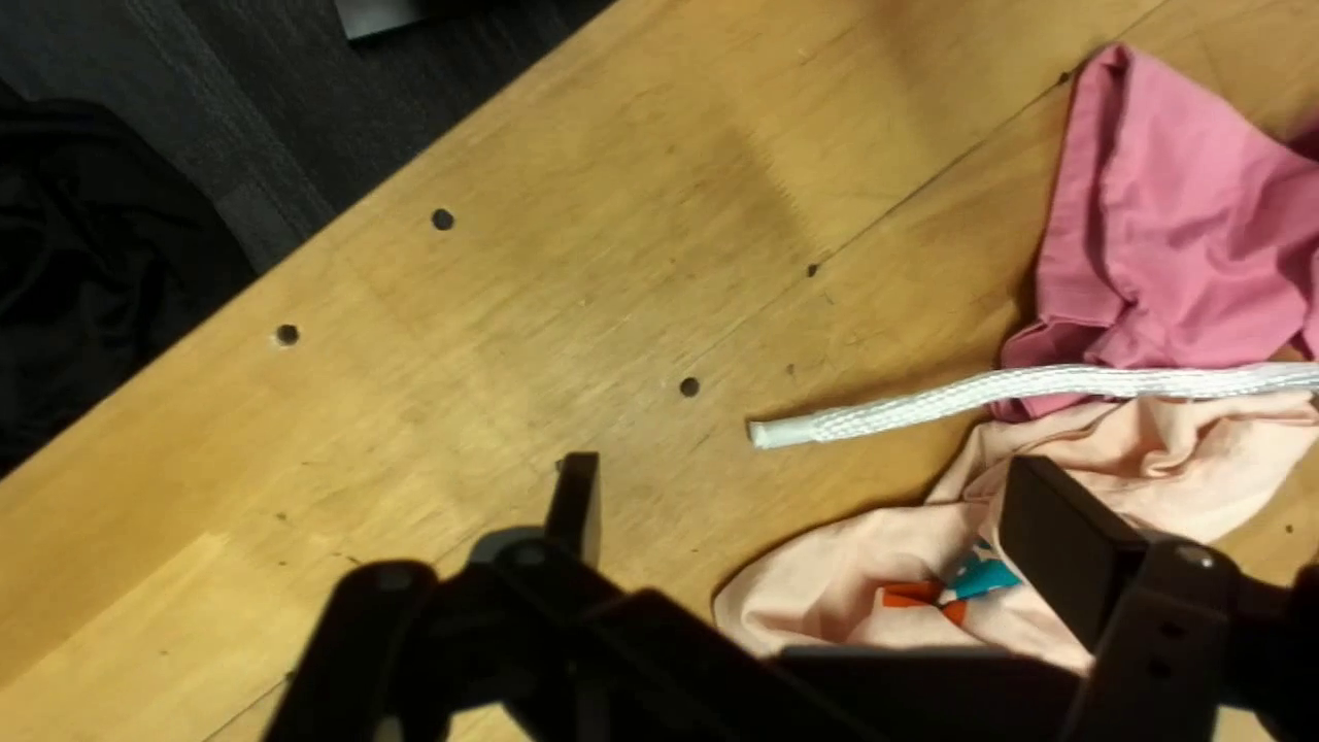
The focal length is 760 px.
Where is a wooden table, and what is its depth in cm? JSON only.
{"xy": [618, 269], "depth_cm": 33.4}
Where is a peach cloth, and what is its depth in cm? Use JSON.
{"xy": [866, 561], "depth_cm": 38.1}
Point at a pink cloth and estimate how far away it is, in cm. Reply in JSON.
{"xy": [1185, 227], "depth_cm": 34.5}
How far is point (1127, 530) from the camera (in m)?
0.13
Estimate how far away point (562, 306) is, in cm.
33.4
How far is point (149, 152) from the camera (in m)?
1.06
